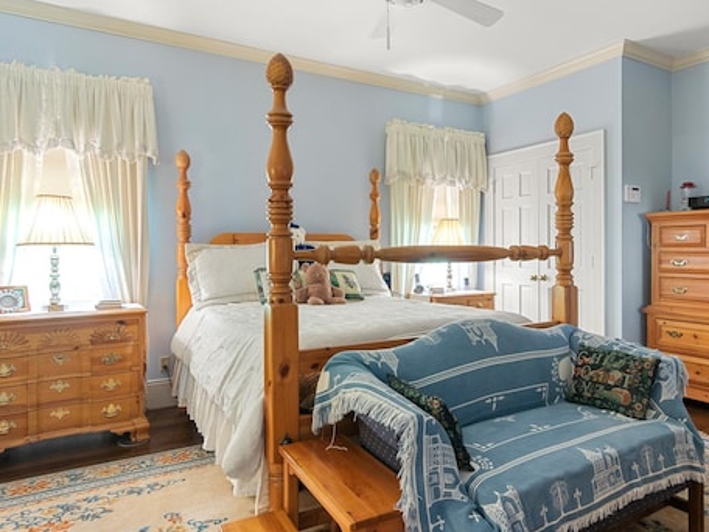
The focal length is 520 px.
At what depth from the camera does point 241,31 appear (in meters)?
3.81

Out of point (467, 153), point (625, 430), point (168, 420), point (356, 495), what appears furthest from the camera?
point (467, 153)

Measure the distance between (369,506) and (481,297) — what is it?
3.62 meters

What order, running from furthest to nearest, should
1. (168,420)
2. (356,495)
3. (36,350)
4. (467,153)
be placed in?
(467,153), (168,420), (36,350), (356,495)

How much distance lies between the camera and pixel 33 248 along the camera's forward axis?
142 inches

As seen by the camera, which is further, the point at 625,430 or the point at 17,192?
the point at 17,192

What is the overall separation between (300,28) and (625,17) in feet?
7.34

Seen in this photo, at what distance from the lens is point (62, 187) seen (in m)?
3.42

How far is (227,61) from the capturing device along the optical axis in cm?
407

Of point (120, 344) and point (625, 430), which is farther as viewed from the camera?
point (120, 344)

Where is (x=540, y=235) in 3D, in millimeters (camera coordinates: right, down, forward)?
(1689, -275, 4534)

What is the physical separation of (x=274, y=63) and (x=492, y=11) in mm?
1392

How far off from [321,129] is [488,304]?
2.24 meters

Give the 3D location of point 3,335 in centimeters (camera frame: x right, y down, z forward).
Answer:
(-185, 37, 298)

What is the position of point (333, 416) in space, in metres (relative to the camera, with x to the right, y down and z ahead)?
(-0.06, 0.50, 1.74)

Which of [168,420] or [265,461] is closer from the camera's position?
[265,461]

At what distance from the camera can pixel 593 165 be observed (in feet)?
13.3

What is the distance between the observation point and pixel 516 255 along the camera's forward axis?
2.48 m

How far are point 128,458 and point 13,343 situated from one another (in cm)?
87

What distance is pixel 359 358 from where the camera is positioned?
6.13 feet

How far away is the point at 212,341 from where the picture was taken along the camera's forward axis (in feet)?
9.22

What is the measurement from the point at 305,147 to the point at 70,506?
2.95m

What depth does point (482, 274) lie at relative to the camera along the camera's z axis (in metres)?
5.24
